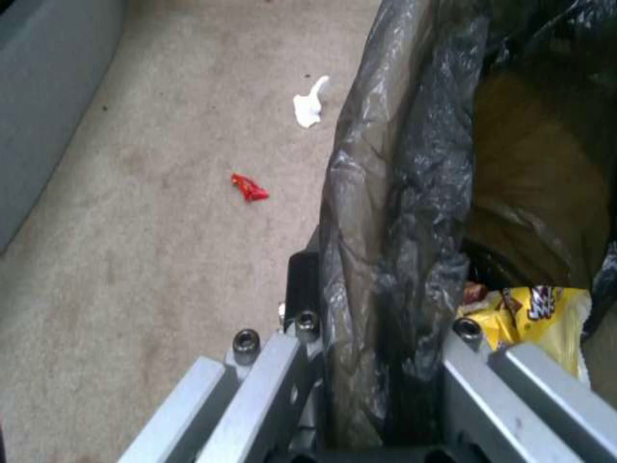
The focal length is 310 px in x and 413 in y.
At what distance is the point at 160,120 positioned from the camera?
75.4 cm

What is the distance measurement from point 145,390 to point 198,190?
309 mm

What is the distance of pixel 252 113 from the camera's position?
778 mm

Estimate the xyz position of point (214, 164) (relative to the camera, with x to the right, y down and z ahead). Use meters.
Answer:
(-0.205, -0.117, 0.696)

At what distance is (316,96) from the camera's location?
766 mm

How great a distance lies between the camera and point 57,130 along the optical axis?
2.104ft

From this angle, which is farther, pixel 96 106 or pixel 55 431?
pixel 96 106

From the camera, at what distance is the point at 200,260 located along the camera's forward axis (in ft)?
1.91

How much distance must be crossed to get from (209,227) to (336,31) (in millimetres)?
640

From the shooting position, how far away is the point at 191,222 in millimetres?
621

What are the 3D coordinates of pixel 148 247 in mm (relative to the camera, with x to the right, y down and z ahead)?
(-299, 16, 591)

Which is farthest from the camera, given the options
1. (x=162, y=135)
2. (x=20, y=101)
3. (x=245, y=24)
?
(x=245, y=24)

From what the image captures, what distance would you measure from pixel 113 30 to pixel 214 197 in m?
0.50

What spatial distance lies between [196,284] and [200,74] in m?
0.49

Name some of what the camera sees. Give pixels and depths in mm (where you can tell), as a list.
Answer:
- liner (393,212)
- tiny red wrapper (249,188): 657 mm

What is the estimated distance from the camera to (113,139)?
0.72 metres

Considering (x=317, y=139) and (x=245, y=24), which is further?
(x=245, y=24)

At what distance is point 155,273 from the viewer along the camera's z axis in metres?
0.57
